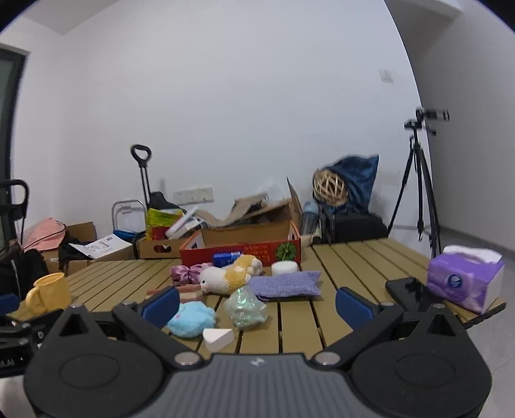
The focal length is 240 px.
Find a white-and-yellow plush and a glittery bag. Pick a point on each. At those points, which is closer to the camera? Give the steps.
White-and-yellow plush: pixel (230, 277), depth ≈ 46.4 cm
Glittery bag: pixel (246, 307), depth ≈ 33.6 cm
Compare the depths: 33.6 < 46.4
Answer: glittery bag
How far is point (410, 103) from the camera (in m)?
1.125
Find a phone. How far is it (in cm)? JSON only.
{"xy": [407, 289], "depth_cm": 36.2}
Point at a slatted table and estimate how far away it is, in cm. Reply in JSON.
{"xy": [351, 267], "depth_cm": 54.5}
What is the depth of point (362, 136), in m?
1.212
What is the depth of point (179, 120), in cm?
128.6
